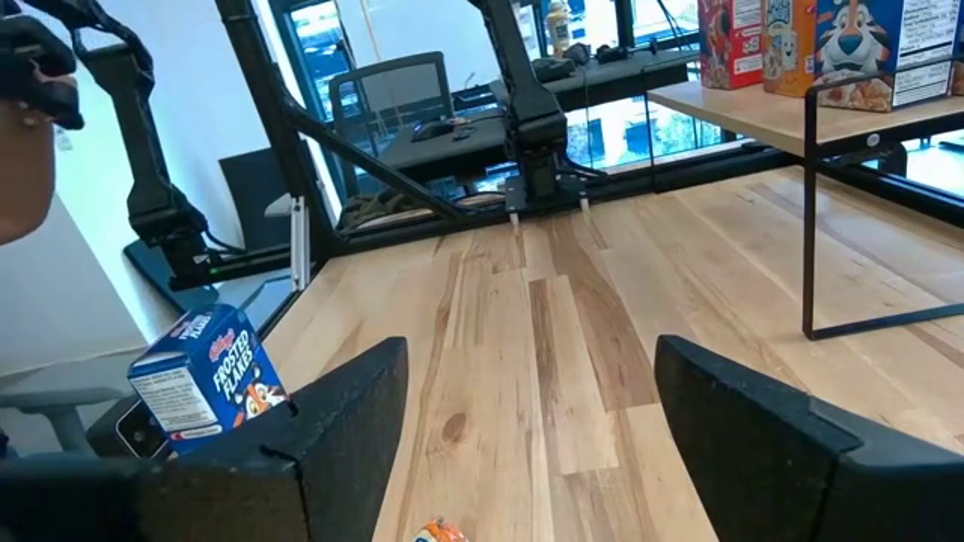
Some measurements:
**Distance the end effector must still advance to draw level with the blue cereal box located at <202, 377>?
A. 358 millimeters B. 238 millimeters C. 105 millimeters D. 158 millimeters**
D

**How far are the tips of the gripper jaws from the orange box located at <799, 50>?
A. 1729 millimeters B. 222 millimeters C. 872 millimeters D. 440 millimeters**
D

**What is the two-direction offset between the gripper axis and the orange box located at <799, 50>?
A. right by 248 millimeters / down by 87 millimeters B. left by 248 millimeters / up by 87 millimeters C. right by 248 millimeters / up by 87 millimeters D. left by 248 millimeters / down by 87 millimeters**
C

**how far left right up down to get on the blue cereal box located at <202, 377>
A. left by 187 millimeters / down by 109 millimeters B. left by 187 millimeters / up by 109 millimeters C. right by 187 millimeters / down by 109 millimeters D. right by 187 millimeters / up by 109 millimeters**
A

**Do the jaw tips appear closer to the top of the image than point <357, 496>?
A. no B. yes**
B

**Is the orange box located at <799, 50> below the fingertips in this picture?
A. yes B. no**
B

